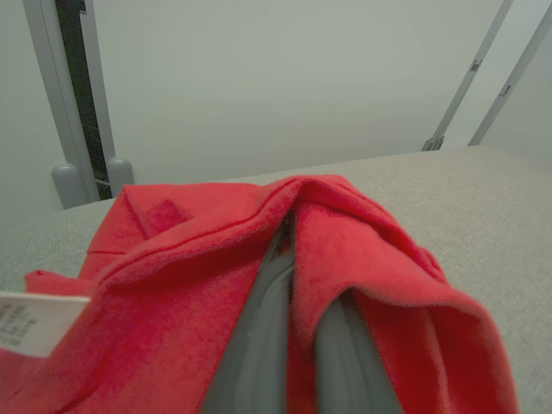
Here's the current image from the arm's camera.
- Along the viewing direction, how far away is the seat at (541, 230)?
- 12.6 inches
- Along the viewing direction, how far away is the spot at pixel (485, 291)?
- 8.9 inches
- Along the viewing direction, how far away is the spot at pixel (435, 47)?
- 27.3 inches
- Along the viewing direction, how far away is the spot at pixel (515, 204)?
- 14.5 inches
